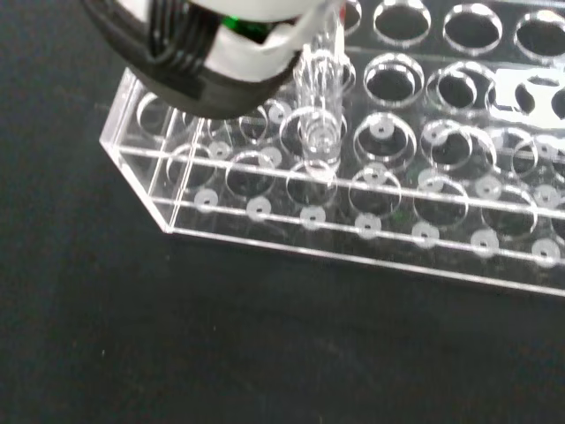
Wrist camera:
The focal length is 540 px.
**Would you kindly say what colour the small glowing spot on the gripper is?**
The small spot on the gripper is green.

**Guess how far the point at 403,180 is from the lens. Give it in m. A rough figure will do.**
0.24 m

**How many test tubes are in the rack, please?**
One

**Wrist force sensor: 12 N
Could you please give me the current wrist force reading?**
12 N

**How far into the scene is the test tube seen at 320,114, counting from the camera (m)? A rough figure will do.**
0.19 m

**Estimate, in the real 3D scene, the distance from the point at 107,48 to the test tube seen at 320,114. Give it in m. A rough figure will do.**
0.15 m

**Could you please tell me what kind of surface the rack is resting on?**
A plain, dark surface

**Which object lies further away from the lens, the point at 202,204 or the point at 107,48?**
The point at 107,48

